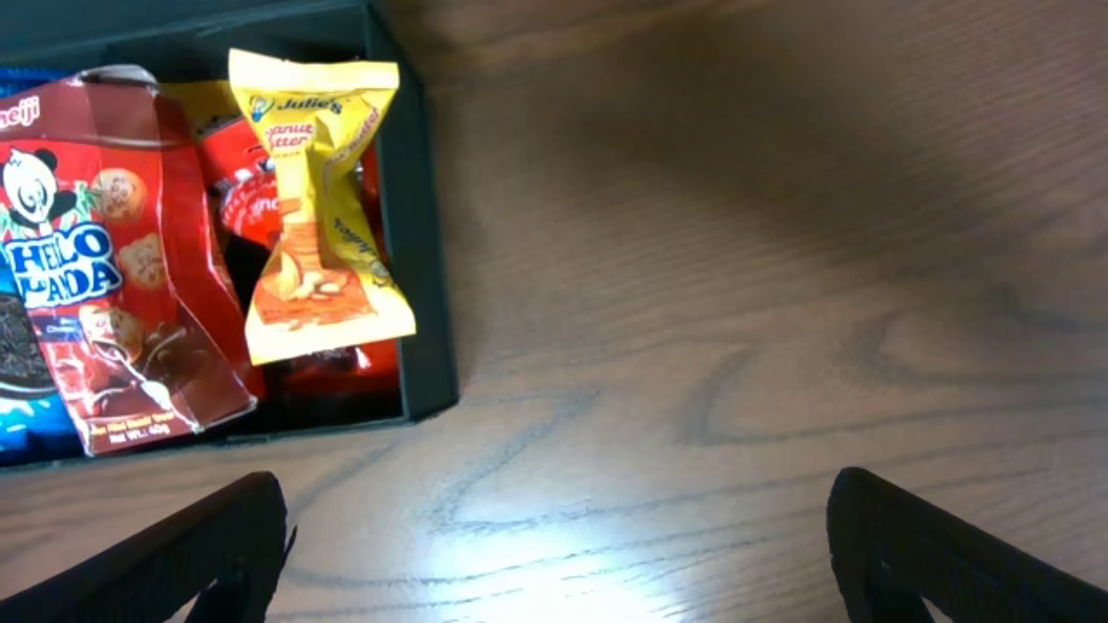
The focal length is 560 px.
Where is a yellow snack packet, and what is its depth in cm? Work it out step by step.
Position in the image: (329, 303)
Opposite edges: (312, 64), (332, 349)
Size in the image = √((332 - 312)² + (349 - 64)²) = 286 px
True size ≈ 10.9 cm
Depth = focal length · true size / size in the image = 560 · 10.9 / 286 = 21.3 cm
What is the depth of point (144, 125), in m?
0.21
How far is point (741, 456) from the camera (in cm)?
29.0
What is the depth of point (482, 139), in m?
0.31
